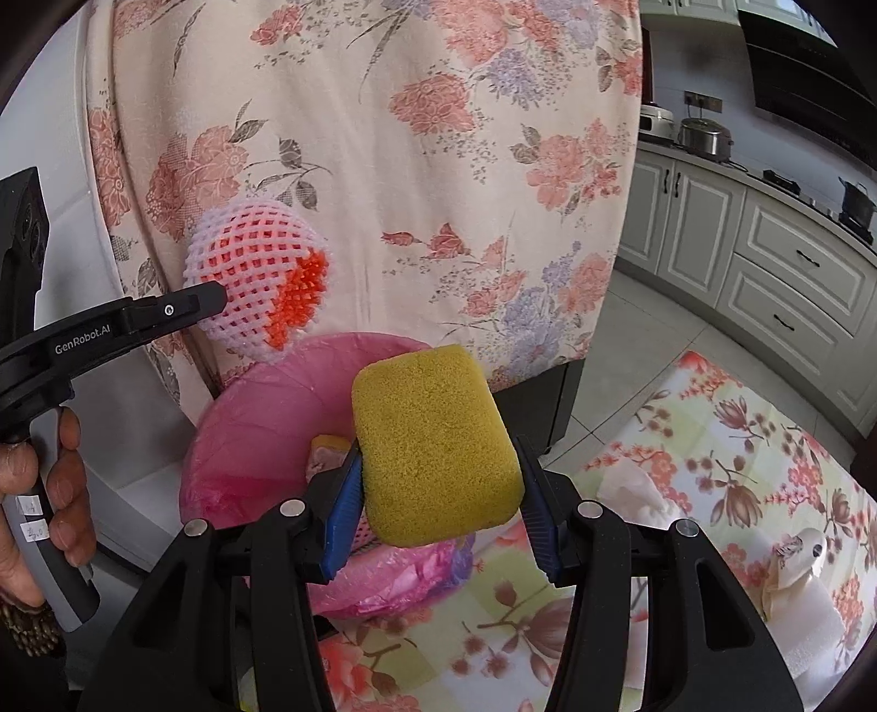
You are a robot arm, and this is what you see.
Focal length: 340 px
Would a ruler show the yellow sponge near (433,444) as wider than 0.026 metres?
yep
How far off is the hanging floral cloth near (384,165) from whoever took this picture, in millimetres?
The hanging floral cloth near (384,165) appears at a camera distance of 284 millimetres.
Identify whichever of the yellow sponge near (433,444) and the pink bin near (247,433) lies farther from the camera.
Comparing how far the yellow sponge near (433,444) and the pink bin near (247,433) are from the camera, the farther is the pink bin.
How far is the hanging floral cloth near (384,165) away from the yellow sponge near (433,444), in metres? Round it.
Measured point to point, the hanging floral cloth near (384,165) and the yellow sponge near (433,444) are 0.29 metres apart.
